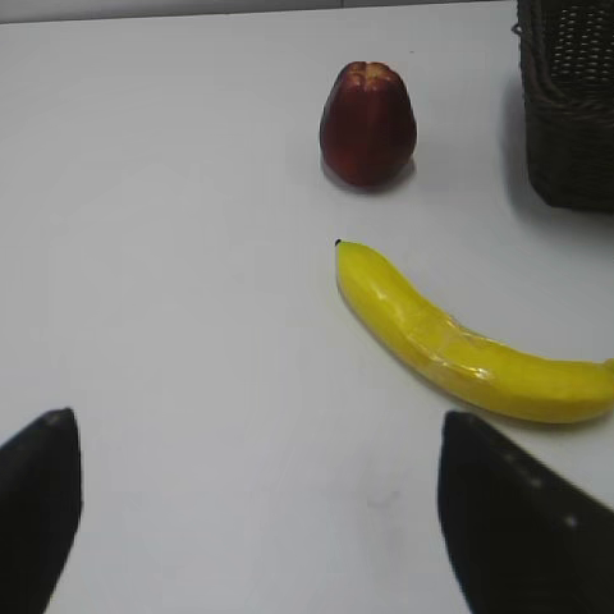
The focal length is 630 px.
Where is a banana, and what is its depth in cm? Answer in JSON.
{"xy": [467, 352], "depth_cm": 36.5}
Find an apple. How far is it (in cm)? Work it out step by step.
Location: (366, 123)
Opposite edges: (367, 62), (367, 189)
Size in the image = 189 - 62 = 127 px
Actual size: about 9.6 cm
Distance = focal length * actual size / size in the image = 630 * 9.6 / 127 = 47.6 cm
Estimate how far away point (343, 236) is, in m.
0.47
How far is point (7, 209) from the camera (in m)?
0.51
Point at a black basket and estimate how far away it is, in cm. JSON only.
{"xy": [590, 110], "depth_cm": 39.5}
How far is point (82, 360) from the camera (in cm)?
41.2
